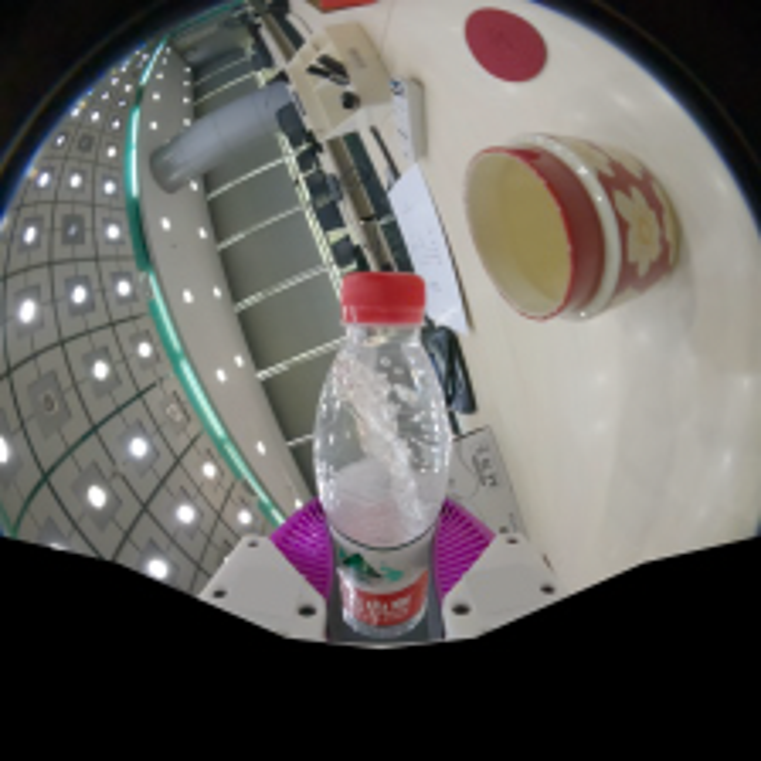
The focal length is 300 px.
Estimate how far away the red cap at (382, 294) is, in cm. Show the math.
Physical size ≈ 1.7 cm
Opposite edges: (382, 273), (382, 324)
Size in pixels = 324 - 273 = 51 px
Depth = focal length × physical size / size in pixels = 300 × 1.7 / 51 = 10.0 cm
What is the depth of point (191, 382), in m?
2.971
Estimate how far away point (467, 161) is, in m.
0.239
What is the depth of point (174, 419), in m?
2.428
